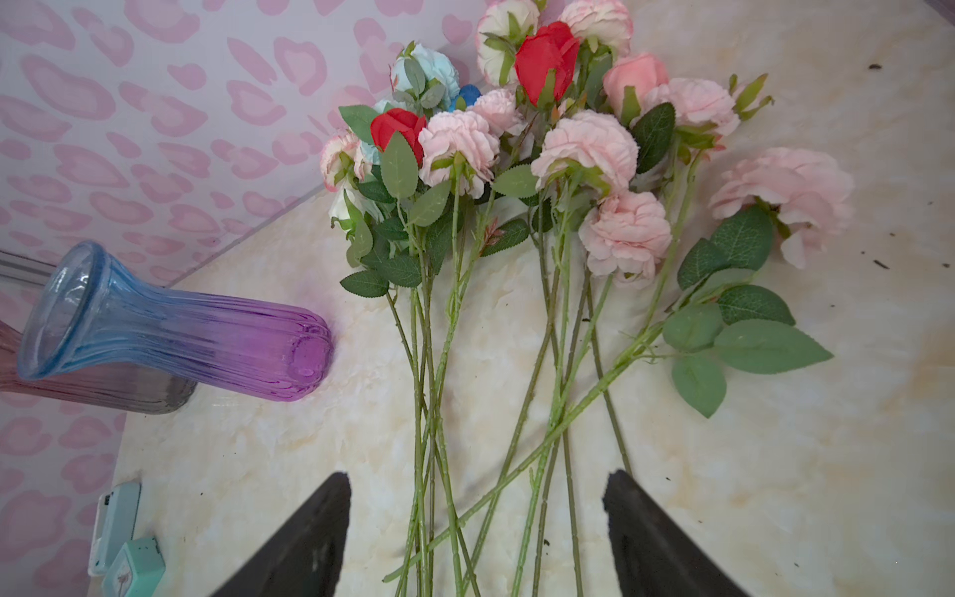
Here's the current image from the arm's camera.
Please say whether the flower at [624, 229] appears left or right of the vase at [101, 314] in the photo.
right
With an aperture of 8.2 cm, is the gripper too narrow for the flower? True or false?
false
